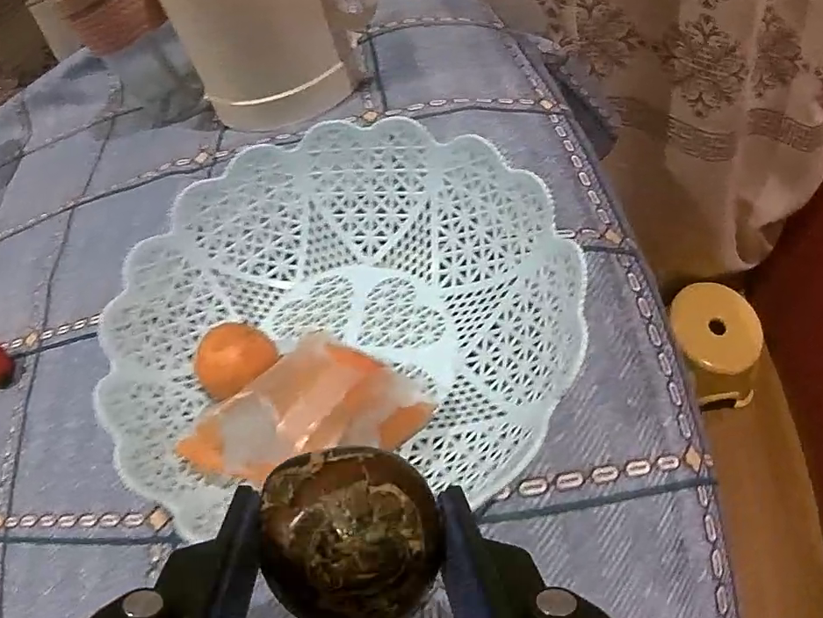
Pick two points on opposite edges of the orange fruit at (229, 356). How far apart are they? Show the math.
True size ~ 3.6 cm
Edges: (199, 380), (261, 332)
Apparent size = sqrt((261 - 199)**2 + (380 - 332)**2) = 78 px
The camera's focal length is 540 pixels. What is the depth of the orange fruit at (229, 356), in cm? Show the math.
Distance = focal length * true size / apparent size = 540 * 3.6 / 78 = 24.9 cm
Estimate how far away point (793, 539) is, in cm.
68.0
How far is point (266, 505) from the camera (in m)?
0.110
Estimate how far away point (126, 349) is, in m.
0.245
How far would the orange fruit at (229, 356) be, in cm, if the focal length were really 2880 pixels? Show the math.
Distance = focal length * true size / apparent size = 2880 * 3.6 / 78 = 132.9 cm
